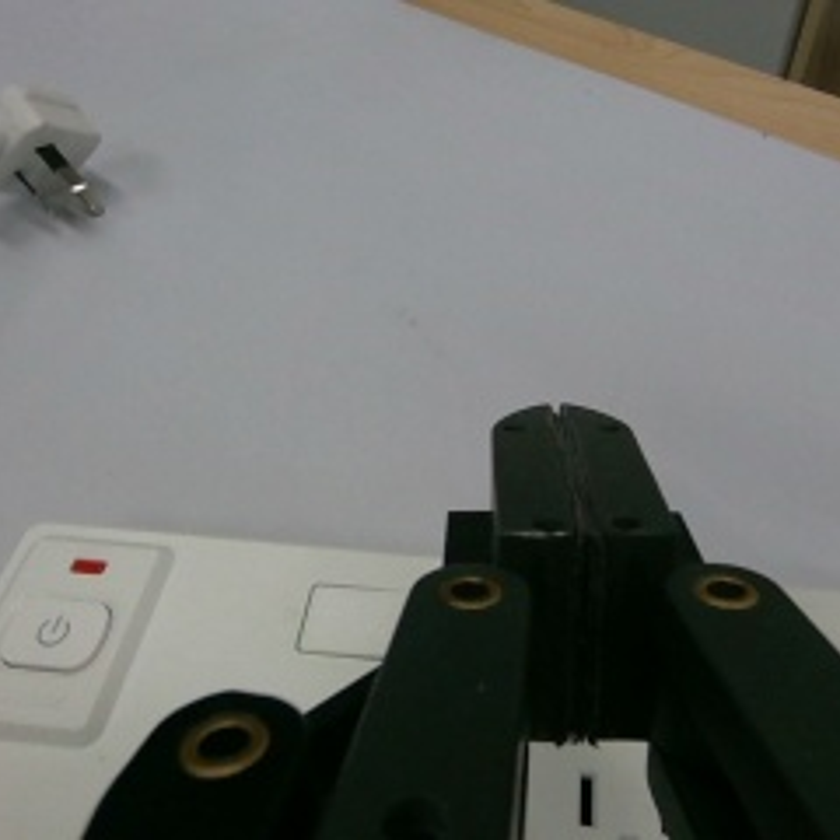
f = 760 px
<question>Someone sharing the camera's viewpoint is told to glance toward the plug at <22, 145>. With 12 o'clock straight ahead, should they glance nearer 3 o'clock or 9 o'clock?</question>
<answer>9 o'clock</answer>
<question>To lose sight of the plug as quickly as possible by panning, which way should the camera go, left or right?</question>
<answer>right</answer>
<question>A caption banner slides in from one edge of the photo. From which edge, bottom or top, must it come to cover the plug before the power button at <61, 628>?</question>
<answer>top</answer>
